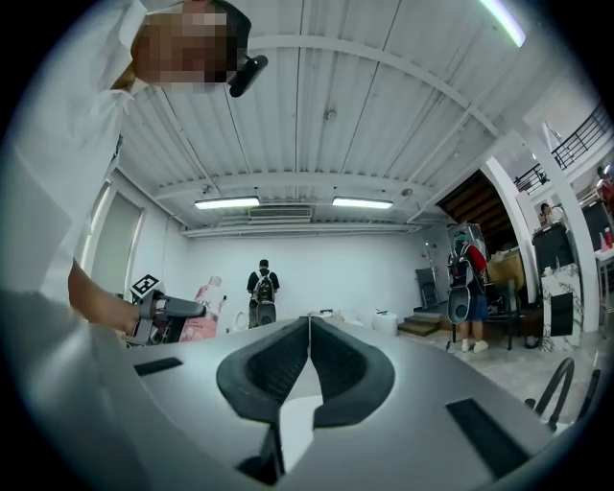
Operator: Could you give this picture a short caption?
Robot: Gripper's view of a white-walled workshop
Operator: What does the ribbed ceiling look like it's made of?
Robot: Corrugated metal, painted white
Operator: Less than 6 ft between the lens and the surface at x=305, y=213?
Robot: No.
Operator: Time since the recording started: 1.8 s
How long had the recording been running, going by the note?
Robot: 1.8 s
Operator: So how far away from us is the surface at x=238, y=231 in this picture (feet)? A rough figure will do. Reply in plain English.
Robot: The depth is 10 ft.
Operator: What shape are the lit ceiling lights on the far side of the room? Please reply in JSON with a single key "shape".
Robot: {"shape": "long rectangle"}
